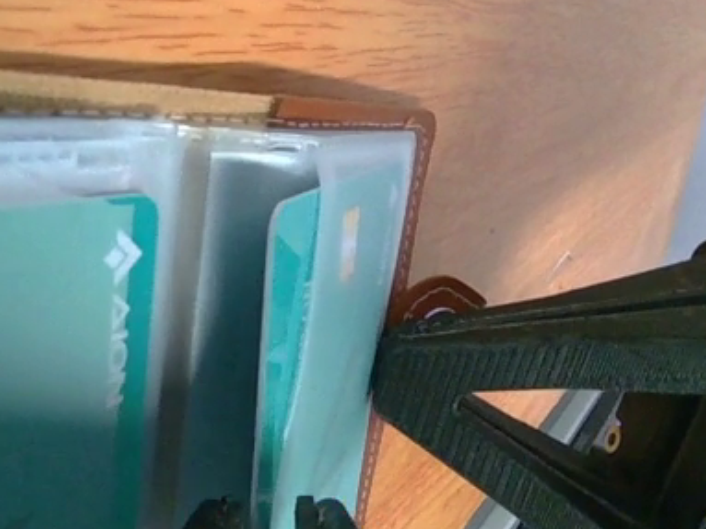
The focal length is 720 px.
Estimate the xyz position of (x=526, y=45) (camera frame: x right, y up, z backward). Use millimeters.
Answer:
(43, 55, -188)

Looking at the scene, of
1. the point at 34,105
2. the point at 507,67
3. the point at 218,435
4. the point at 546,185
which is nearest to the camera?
the point at 34,105

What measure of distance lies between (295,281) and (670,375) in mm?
66

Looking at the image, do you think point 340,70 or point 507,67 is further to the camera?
point 507,67

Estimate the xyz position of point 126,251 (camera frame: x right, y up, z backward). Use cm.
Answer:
(-2.3, 0.1, -7.0)

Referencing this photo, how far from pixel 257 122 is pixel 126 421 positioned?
1.62 inches

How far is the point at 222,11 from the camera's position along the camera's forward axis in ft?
0.287

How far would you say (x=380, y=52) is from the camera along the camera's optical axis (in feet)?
0.407

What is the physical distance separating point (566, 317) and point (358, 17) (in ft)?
0.222

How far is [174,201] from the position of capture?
78 millimetres

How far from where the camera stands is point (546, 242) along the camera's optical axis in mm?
259

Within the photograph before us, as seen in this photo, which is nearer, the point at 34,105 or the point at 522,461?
the point at 34,105

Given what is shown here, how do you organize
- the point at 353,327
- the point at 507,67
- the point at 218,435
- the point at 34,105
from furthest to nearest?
the point at 507,67 > the point at 353,327 > the point at 218,435 > the point at 34,105

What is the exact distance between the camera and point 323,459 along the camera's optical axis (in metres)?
0.122

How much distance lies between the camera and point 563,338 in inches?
4.99

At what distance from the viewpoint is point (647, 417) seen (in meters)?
0.155

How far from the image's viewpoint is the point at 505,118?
0.188 meters

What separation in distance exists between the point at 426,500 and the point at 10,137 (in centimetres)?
18.3

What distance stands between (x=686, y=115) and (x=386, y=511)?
409 mm

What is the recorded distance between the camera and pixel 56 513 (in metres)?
0.071

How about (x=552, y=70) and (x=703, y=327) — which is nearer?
(x=703, y=327)

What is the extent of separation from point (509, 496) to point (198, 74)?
0.308 ft

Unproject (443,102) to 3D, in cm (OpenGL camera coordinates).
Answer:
(1.8, 3.3, -15.2)
